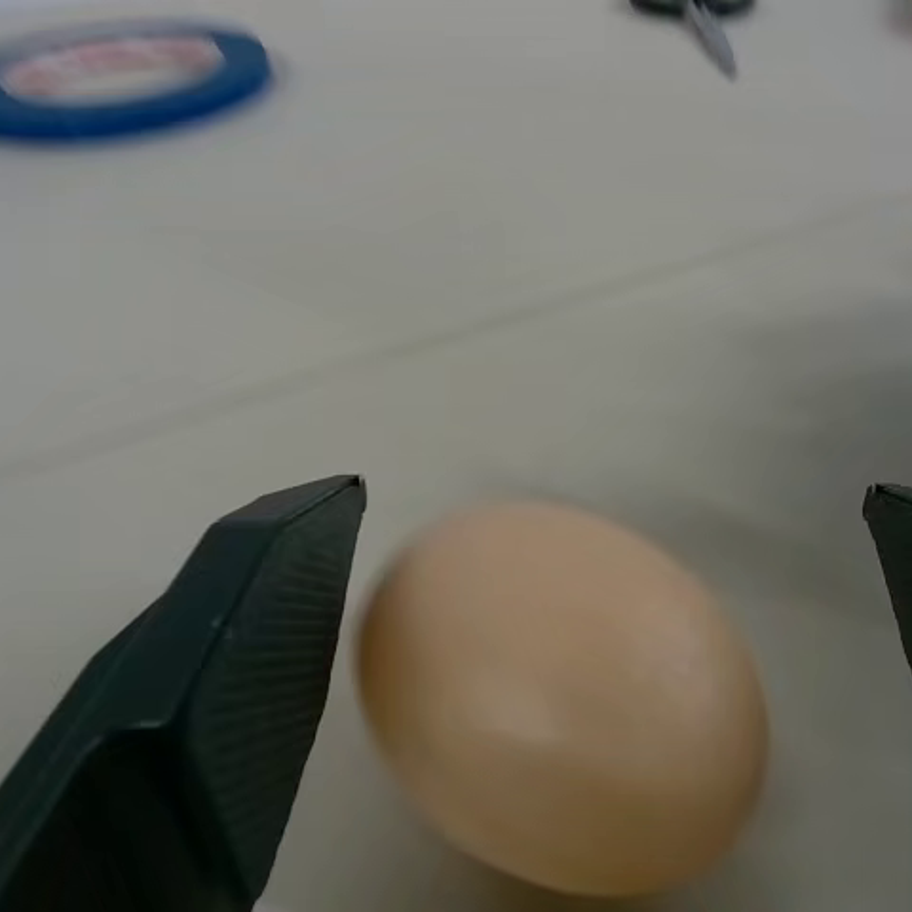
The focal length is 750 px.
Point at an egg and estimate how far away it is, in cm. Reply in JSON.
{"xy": [559, 688], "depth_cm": 7.8}
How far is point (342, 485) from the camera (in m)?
0.087
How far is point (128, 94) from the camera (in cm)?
27.2
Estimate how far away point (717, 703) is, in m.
0.083
